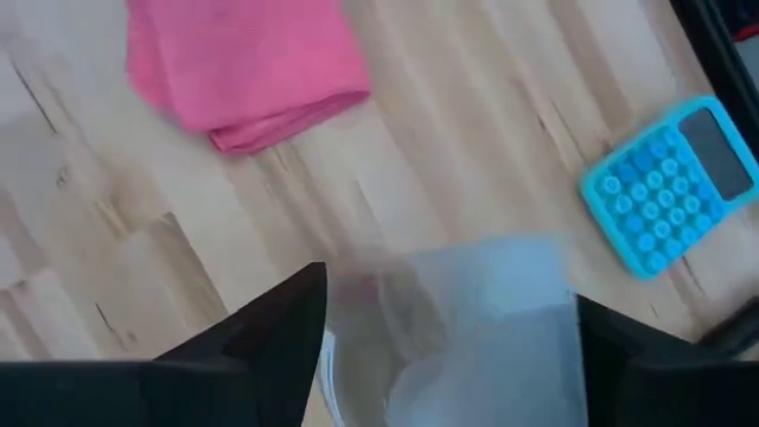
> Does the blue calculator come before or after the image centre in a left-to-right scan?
After
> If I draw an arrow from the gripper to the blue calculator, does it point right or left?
Right
